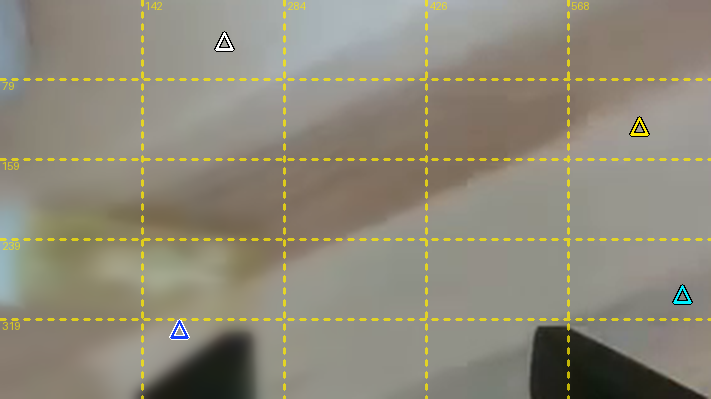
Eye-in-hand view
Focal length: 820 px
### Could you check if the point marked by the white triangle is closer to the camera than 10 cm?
nope

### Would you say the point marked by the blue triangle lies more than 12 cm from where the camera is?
yep

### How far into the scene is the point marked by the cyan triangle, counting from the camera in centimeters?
21.4 cm

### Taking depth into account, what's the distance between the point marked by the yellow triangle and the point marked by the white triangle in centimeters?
10.8 cm

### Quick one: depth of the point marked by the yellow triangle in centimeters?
20.9 cm

